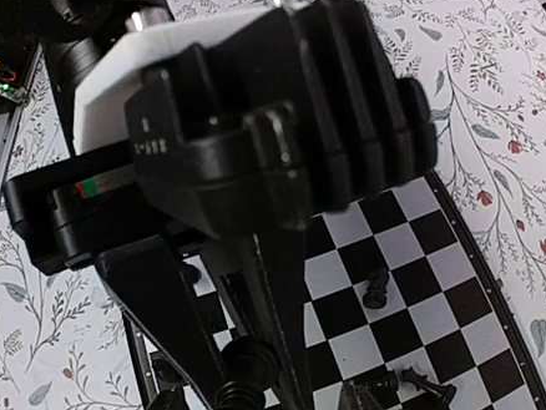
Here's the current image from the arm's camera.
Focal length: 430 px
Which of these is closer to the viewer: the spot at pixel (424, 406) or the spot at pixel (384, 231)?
It's the spot at pixel (424, 406).
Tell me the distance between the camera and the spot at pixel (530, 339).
29.2cm, roughly.
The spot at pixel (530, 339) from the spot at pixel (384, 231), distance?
Estimated: 15.5cm.
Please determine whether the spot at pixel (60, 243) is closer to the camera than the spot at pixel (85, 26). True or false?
true
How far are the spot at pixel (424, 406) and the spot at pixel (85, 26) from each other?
I'd say 29.8cm.
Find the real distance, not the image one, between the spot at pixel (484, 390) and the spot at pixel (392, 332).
Straight line: 8.5cm.
